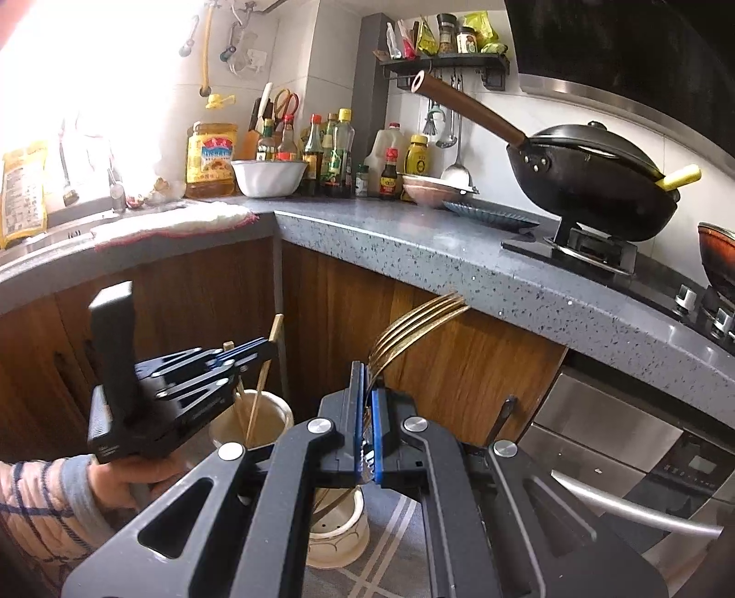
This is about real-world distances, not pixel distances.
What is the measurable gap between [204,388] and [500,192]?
2.702 ft

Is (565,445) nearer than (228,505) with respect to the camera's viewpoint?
No

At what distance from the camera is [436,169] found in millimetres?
800

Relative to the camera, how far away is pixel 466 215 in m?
0.580

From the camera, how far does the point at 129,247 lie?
0.877ft

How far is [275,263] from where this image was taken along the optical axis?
1.646 ft

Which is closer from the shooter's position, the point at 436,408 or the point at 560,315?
the point at 560,315

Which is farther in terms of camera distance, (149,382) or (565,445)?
(565,445)

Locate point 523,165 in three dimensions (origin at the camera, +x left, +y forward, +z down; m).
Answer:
(-0.252, 0.357, -0.214)

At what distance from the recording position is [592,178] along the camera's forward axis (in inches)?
10.20

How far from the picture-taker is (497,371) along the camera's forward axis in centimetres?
28.2

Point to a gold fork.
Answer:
[413,329]

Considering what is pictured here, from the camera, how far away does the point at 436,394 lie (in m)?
0.348

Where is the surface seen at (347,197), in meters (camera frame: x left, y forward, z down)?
(0.046, 0.713, -0.276)

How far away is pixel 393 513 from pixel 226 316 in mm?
409

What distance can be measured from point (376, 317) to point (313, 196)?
46.7cm

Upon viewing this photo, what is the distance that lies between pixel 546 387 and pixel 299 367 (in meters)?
0.459

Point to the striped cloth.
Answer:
[390,552]

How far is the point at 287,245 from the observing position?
472 mm
